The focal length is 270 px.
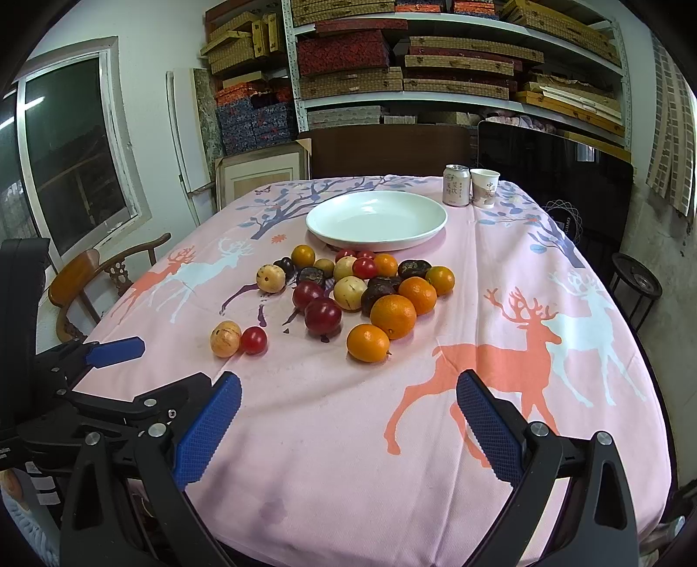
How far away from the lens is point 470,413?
0.095 metres

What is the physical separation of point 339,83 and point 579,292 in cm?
135.8

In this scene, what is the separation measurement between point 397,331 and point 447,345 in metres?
0.056

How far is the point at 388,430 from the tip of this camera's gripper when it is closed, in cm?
10.5

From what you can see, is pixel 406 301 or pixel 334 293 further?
pixel 334 293

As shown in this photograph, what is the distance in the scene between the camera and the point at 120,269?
3.040ft

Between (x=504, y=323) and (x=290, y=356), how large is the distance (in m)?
0.244

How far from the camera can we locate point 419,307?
0.943 feet

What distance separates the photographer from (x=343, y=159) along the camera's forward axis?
50.24 inches

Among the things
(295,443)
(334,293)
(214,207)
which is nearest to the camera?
(295,443)

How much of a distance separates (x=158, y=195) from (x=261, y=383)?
1.459 meters

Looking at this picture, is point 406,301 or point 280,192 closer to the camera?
point 406,301

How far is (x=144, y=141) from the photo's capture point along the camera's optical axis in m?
0.916

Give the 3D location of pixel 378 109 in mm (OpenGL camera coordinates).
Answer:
(145, 976, -1138)

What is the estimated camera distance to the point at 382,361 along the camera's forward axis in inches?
10.19

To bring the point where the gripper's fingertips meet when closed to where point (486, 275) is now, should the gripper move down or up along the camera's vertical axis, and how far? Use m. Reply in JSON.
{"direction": "up", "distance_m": 0.067}

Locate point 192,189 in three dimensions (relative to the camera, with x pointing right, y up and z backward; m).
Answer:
(-0.965, 0.658, -1.338)

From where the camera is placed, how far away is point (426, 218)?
1.595 feet

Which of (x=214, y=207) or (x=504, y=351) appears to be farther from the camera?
(x=214, y=207)

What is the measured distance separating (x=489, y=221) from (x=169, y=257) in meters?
0.680

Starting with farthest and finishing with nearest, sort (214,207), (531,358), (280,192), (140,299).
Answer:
(214,207)
(280,192)
(140,299)
(531,358)

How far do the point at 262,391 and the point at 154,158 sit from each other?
4.954 feet

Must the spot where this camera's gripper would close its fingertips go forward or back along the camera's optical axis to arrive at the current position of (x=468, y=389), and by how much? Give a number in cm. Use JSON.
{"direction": "back", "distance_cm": 3.0}

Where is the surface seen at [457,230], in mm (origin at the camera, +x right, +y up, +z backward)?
(201, 126, -467)

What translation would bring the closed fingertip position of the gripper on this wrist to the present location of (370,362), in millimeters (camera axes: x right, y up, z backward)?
(18, -27, -127)

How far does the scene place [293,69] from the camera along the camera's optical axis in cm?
101.5

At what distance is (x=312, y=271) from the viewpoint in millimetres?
359
